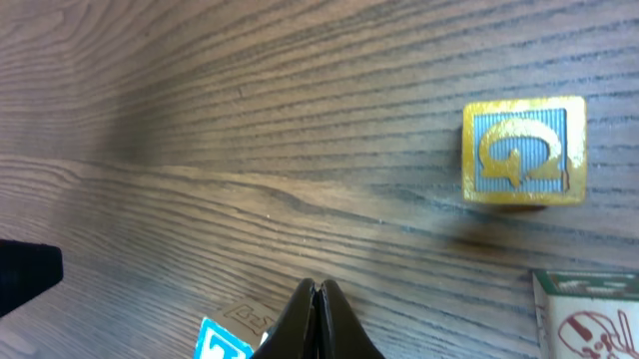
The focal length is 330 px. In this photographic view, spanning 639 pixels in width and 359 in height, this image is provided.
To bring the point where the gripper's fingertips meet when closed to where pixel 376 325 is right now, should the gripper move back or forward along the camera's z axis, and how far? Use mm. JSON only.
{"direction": "forward", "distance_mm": 43}

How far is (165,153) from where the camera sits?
20.1 centimetres

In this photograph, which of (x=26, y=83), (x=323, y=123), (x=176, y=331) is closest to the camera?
(x=323, y=123)

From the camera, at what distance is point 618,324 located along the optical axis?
79 millimetres

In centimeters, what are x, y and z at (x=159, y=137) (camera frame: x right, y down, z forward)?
(-9.9, -2.6, 20.3)

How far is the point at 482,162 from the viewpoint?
0.093 m

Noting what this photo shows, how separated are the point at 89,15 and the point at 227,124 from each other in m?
0.169

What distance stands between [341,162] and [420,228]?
0.145ft

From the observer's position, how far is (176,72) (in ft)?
0.646

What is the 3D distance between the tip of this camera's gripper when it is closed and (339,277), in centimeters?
5.3

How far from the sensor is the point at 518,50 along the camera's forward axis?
115 millimetres

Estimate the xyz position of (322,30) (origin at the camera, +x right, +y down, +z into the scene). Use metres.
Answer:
(0.003, -0.069, 0.151)

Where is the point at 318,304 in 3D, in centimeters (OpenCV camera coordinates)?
(0.0, 3.2, 8.2)

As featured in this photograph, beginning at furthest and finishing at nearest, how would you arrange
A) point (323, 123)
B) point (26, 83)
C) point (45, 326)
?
point (26, 83) > point (45, 326) > point (323, 123)

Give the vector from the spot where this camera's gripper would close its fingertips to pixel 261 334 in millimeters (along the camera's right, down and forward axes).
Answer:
(-24, 34, 47)

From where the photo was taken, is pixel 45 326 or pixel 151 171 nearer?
pixel 151 171

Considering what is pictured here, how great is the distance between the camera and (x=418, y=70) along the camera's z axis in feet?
0.430

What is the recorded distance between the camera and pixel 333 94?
14.8cm

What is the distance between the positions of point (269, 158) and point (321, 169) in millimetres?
31

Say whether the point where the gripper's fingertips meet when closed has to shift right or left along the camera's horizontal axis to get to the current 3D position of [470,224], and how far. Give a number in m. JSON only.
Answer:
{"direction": "right", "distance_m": 0.058}

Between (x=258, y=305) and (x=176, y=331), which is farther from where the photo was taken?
(x=176, y=331)

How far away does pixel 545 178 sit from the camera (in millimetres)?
86

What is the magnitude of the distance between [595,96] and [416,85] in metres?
0.058

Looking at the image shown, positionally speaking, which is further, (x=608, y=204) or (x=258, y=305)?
(x=258, y=305)

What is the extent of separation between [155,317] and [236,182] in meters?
0.108

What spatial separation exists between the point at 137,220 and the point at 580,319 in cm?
22.7

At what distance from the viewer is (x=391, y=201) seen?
5.33 inches
